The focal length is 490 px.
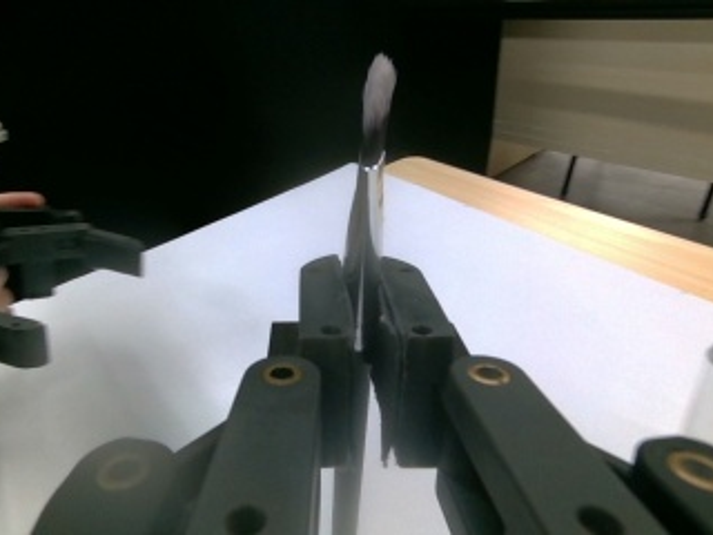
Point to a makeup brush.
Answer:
(366, 235)

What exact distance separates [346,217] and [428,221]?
87 millimetres

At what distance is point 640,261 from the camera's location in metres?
0.431

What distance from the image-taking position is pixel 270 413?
61 mm

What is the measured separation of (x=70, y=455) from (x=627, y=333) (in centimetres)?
37.2

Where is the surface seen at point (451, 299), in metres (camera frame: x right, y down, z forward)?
(0.073, 0.025, 0.384)

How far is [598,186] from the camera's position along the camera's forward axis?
1904 mm

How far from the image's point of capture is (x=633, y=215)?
5.624 feet

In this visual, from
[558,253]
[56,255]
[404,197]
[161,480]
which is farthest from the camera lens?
[404,197]

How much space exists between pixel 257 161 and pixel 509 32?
103.1 centimetres

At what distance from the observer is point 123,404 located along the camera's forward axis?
1.073 ft

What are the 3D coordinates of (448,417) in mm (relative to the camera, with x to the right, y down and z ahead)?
(14, 23, 77)

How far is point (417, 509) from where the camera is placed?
24.9cm

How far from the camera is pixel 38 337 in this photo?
0.671ft

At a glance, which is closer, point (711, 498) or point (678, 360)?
point (711, 498)

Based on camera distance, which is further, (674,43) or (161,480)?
(674,43)

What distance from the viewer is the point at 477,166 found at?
56.71 inches

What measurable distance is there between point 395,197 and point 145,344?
0.988ft
